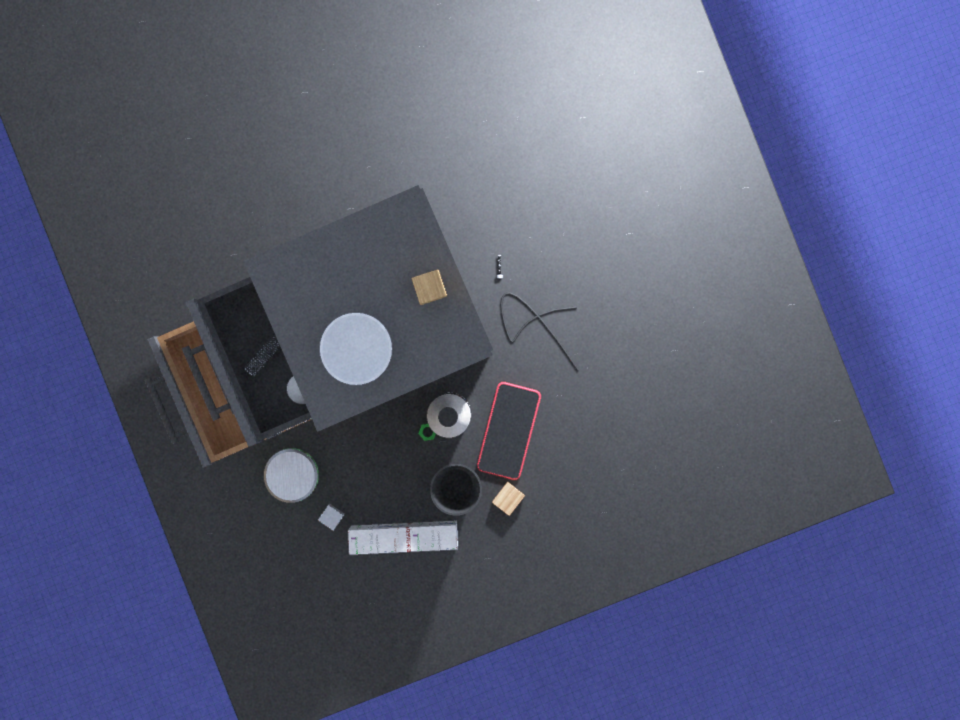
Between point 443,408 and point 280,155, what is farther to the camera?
point 280,155

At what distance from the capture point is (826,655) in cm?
417.2

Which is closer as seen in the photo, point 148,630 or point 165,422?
point 165,422

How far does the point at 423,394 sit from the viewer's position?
3.299 metres

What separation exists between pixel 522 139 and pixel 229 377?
0.787 m

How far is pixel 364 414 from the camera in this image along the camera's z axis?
10.823ft

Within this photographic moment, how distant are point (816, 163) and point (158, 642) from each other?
1647 millimetres

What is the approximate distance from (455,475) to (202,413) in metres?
0.423

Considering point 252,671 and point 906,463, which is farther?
point 906,463

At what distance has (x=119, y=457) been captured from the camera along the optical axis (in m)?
4.171

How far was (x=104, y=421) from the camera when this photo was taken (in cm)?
417.1

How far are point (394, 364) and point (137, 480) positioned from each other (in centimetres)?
159.7

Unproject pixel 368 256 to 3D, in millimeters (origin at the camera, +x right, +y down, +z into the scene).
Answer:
(-146, -136, 2702)

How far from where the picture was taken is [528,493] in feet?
10.824

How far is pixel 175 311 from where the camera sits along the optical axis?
3299mm

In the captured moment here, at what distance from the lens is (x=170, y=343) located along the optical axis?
10.299 ft

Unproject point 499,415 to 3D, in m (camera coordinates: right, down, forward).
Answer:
(0.031, 0.089, 3.290)
